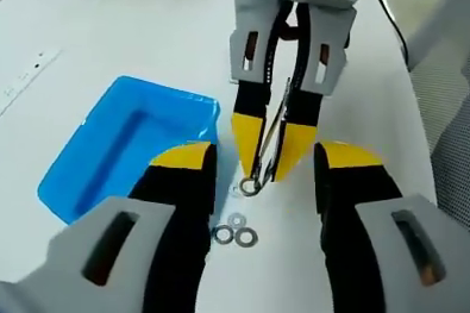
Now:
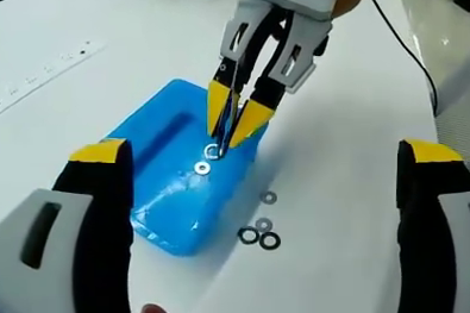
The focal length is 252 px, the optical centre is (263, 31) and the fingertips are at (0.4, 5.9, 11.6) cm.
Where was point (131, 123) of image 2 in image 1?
[83, 131]
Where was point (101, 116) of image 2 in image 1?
[61, 128]
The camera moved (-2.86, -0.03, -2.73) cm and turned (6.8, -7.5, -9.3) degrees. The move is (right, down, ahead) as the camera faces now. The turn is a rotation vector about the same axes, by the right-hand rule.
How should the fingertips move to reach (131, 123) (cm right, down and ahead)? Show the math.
Match in image 1: (83, 131)
Lens distortion: too large to triangulate
Depth by eye ≈ 21.4 cm
Right of the camera ≈ -13.1 cm
Down from the camera ≈ 9.1 cm
Offset = (right, down, depth) - fingertips = (-13.1, 9.1, 21.4) - (0.4, 5.9, 11.6) = (-13.5, 3.2, 9.8) cm
Between the fingers? no
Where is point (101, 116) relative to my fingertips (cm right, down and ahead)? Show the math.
Match in image 1: (61, 128)
Lens distortion: too large to triangulate
Depth by eye ≈ 26.5 cm
Right of the camera ≈ -21.0 cm
Down from the camera ≈ 11.0 cm
Offset = (right, down, depth) - fingertips = (-21.0, 11.0, 26.5) - (0.4, 5.9, 11.6) = (-21.4, 5.1, 14.9) cm
Between the fingers? no
